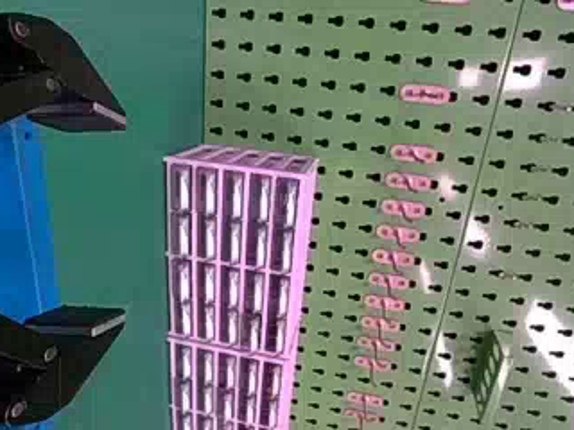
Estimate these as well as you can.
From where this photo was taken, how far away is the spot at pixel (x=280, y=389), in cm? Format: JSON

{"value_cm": 68.7}

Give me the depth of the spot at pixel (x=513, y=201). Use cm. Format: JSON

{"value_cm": 66.1}

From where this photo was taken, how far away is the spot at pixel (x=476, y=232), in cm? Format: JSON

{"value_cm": 69.0}

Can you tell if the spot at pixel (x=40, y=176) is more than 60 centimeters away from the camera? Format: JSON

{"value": false}

